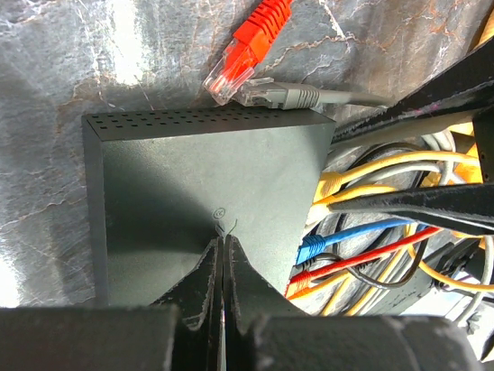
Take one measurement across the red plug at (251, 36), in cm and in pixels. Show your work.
Physical size ≈ 1.3 cm
Opposite edges: (239, 28), (269, 47)
Size in the image = √((269 - 239)² + (47 - 28)²) = 36 px
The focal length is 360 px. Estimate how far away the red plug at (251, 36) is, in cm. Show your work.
Depth = focal length × physical size / size in the image = 360 × 1.3 / 36 = 13.0 cm
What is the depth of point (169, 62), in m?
0.126
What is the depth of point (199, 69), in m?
0.135
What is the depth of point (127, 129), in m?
0.111
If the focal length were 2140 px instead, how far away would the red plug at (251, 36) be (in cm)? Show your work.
Depth = focal length × physical size / size in the image = 2140 × 1.3 / 36 = 77.3 cm
